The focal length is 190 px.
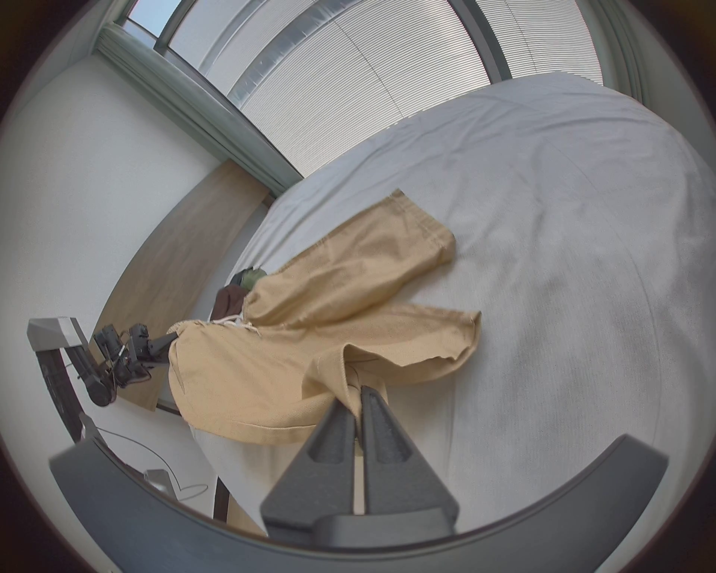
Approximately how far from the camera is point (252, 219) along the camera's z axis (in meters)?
1.157

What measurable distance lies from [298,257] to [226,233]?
846 millimetres

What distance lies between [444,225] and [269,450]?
0.448 meters

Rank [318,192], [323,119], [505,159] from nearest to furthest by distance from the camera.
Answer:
1. [505,159]
2. [318,192]
3. [323,119]

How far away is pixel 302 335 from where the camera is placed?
303 millimetres

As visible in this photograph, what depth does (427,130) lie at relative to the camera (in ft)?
1.688

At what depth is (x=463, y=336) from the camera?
0.169 metres

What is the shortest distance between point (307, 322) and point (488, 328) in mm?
252

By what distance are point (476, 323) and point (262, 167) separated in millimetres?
1459

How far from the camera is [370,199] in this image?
0.446 meters

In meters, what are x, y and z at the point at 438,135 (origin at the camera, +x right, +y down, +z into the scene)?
(0.236, -0.437, 0.448)

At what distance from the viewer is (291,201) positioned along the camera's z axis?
0.973 metres

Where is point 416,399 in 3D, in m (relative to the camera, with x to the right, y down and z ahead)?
(0.061, 0.115, 0.177)

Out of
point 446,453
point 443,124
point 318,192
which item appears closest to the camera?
point 446,453

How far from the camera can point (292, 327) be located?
32.1 centimetres

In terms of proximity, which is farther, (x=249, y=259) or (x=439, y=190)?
(x=249, y=259)

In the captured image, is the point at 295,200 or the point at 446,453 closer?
the point at 446,453

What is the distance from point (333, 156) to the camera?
1114 mm

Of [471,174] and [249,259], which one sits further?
[249,259]

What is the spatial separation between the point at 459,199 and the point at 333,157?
114.8cm

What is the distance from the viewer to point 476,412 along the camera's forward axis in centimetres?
13.8

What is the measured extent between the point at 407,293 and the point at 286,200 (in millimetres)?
1092

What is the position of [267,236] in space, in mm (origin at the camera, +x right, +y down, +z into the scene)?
(-423, -238, 847)
